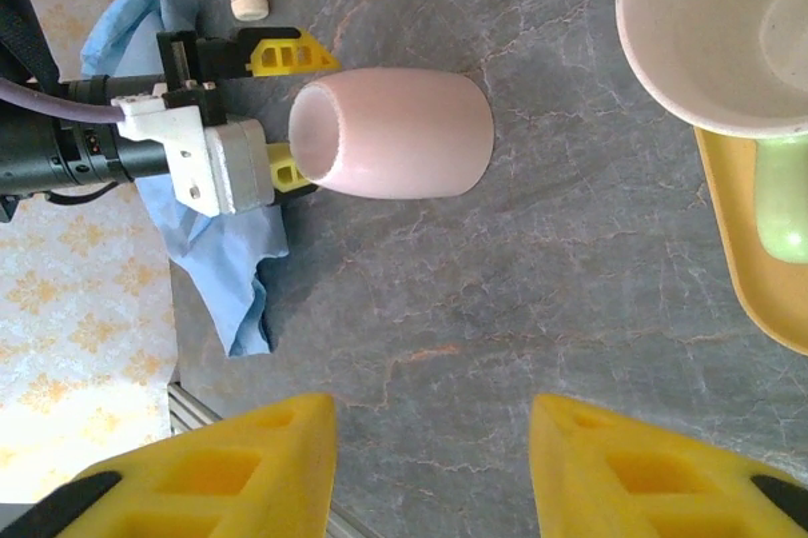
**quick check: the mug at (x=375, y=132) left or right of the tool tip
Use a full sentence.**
To center on the mug at (x=375, y=132), the arm must translate left.

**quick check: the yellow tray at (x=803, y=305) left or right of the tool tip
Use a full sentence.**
To center on the yellow tray, the arm must translate right.

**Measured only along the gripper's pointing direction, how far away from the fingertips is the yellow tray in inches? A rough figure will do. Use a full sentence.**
The approach depth from the fingertips to the yellow tray is about 4 inches.

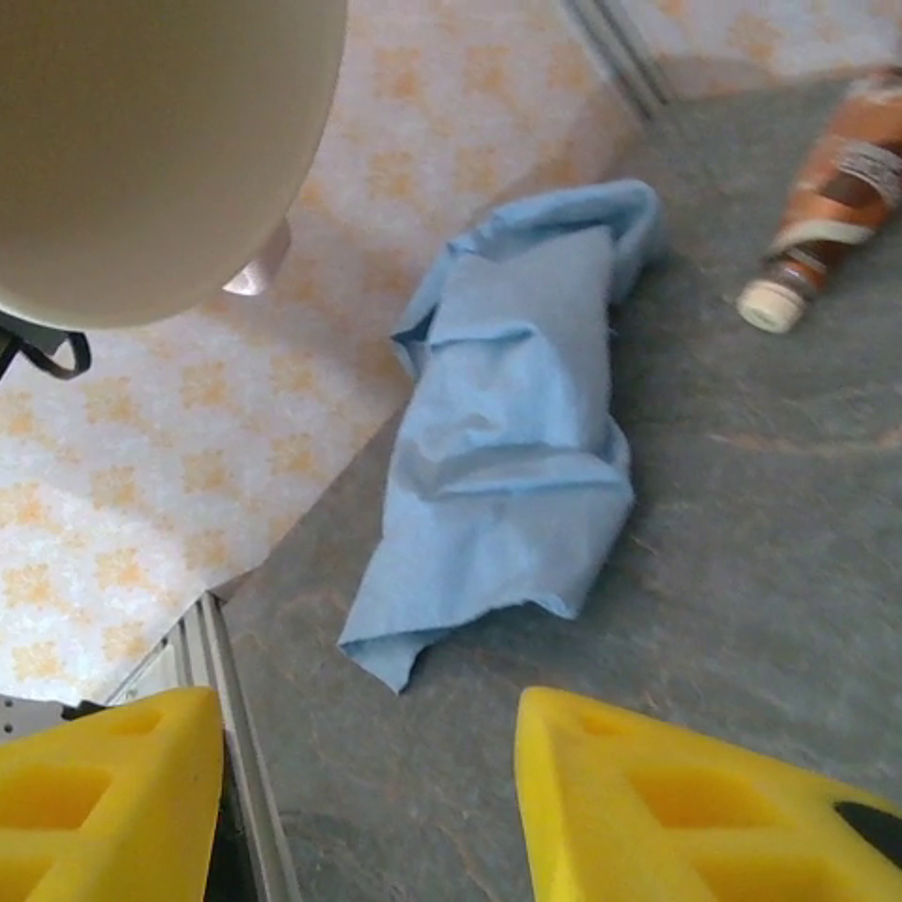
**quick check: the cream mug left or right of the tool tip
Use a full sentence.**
To center on the cream mug, the arm must translate left.

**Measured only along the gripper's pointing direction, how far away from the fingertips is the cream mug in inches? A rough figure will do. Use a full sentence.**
The approach depth from the fingertips to the cream mug is about 3 inches.

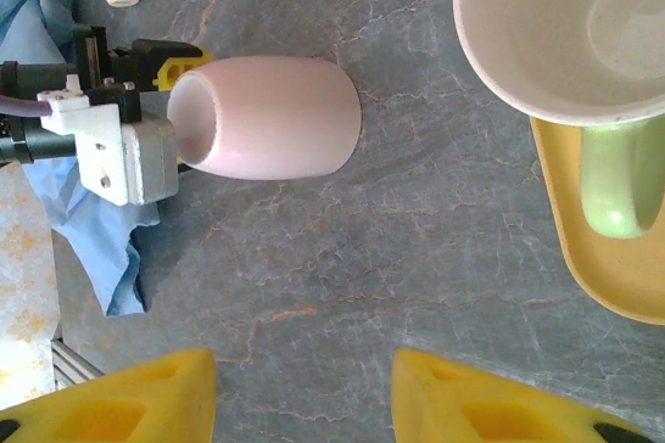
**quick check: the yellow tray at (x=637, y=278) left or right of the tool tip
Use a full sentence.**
To center on the yellow tray, the arm must translate right.

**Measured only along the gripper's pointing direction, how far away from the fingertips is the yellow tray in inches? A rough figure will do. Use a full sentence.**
The approach depth from the fingertips to the yellow tray is about 4 inches.

